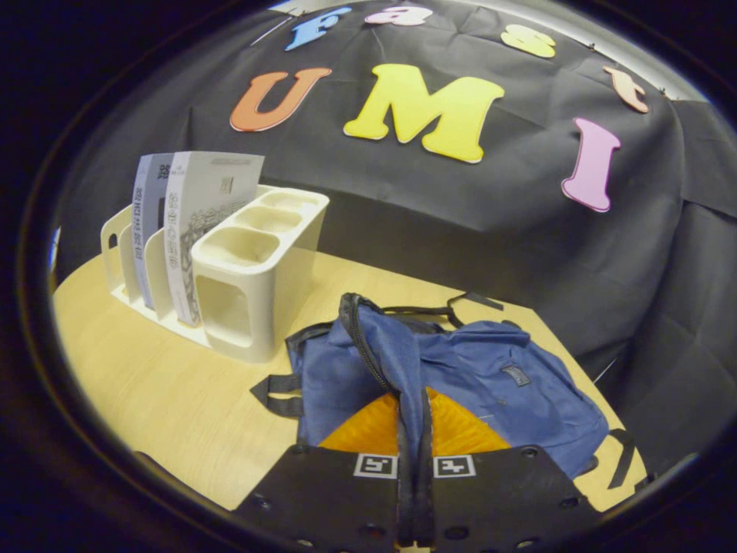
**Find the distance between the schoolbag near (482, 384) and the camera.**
approximately 9.9 inches

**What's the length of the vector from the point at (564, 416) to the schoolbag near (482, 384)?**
approximately 5.0 inches

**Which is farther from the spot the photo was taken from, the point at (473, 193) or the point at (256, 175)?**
the point at (473, 193)

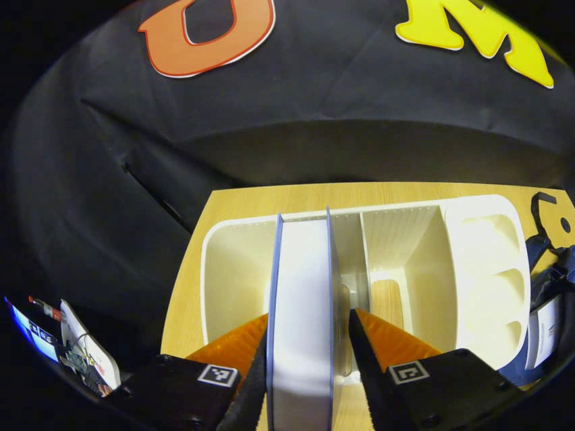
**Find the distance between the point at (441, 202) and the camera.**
approximately 6.5 inches

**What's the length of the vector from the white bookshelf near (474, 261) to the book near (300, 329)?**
approximately 7.1 inches

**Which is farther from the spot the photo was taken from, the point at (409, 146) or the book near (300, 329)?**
the point at (409, 146)

